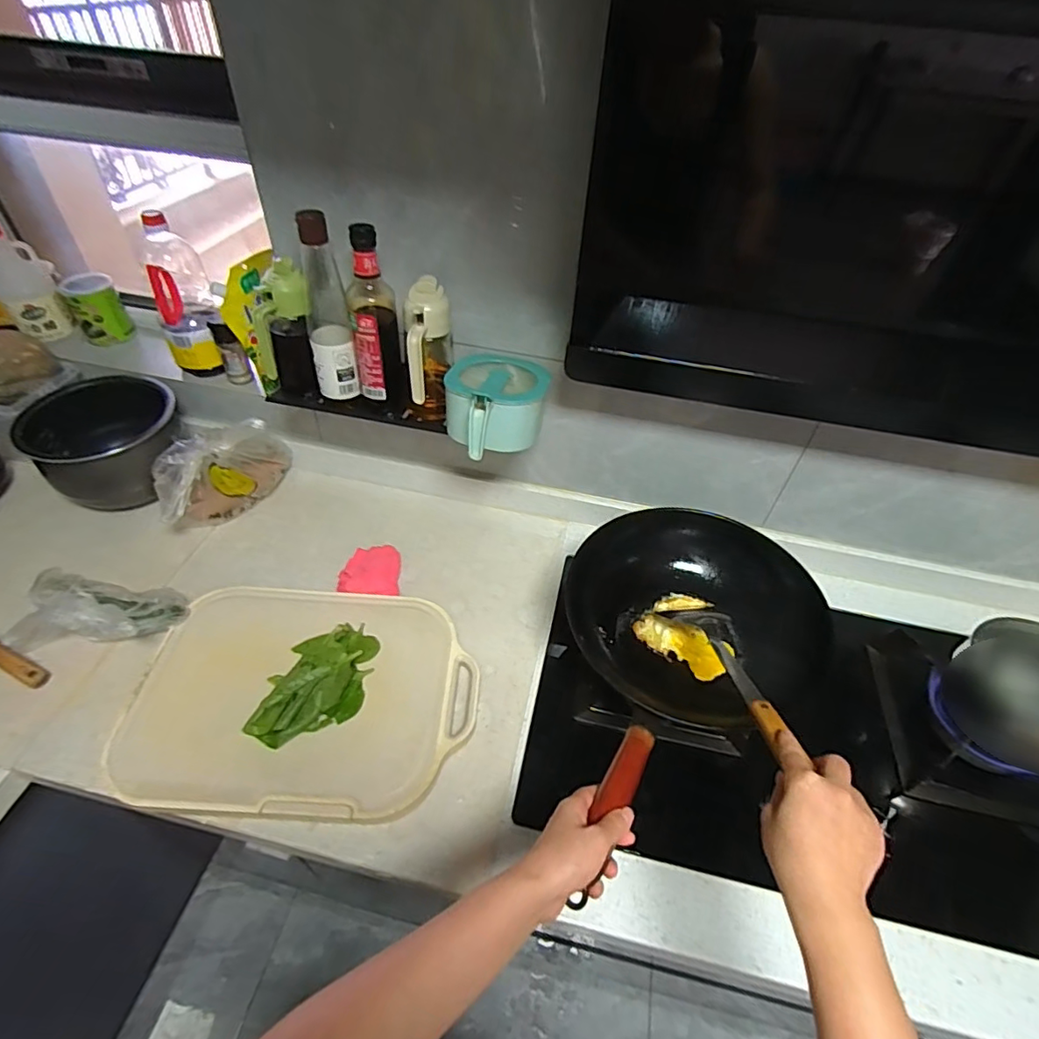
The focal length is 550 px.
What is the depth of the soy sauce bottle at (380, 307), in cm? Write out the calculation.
Endpoints: (358, 222), (388, 411)
Physical span ≈ 26.0 cm
Span in the image = √((388 - 358)² + (411 - 222)²) = 191 px
Distance from the camera = focal length × physical span / span in the image = 550 × 26.0 / 191 = 74.9 cm
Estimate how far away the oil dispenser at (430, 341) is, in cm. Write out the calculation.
Endpoints: (425, 275), (431, 423)
Physical span ≈ 20.5 cm
Span in the image = √((431 - 425)² + (423 - 275)²) = 148 px
Distance from the camera = focal length × physical span / span in the image = 550 × 20.5 / 148 = 76.2 cm
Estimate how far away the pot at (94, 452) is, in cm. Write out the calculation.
Endpoints: (8, 432), (179, 431)
Physical span ≈ 29.2 cm
Span in the image = √((179 - 8)² + (432 - 431)²) = 171 px
Distance from the camera = focal length × physical span / span in the image = 550 × 29.2 / 171 = 93.9 cm
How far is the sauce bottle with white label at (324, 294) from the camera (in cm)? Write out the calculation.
Endpoints: (313, 209), (339, 401)
Physical span ≈ 26.5 cm
Span in the image = √((339 - 313)² + (401 - 209)²) = 194 px
Distance from the camera = focal length × physical span / span in the image = 550 × 26.5 / 194 = 75.1 cm
